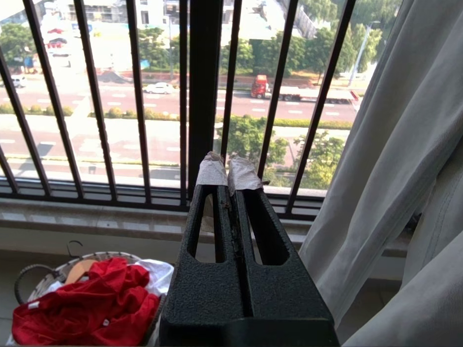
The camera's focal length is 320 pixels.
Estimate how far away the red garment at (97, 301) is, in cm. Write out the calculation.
True size ≈ 27.1 cm
Endpoints: (35, 301), (158, 302)
Size in the image = √((158 - 35)² + (302 - 301)²) = 123 px
Distance = focal length × true size / size in the image = 320 × 27.1 / 123 = 70.5 cm
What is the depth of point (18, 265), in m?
1.370
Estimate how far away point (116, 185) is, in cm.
125.7
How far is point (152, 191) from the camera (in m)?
1.245
